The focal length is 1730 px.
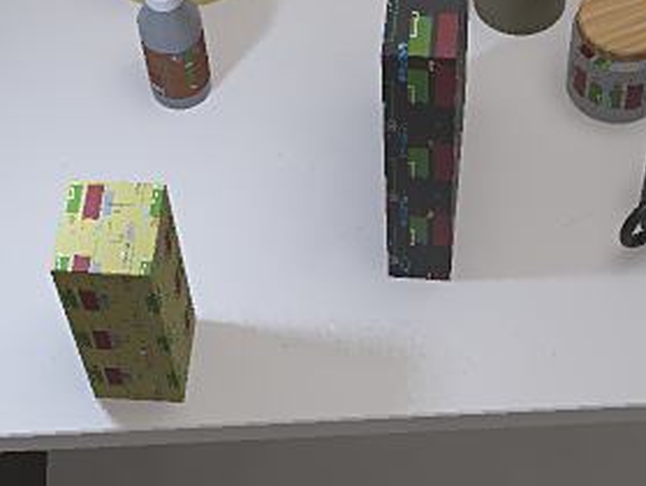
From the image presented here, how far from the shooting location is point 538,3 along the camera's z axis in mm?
1448

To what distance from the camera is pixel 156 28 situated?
1.376 meters

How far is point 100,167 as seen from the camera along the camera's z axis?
1.432 m

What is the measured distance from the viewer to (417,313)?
53.02 inches

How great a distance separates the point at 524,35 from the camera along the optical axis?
148.3cm

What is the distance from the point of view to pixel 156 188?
1.187 meters

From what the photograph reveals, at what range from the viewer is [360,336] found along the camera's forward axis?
133.9cm

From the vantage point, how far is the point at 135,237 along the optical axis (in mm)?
1168
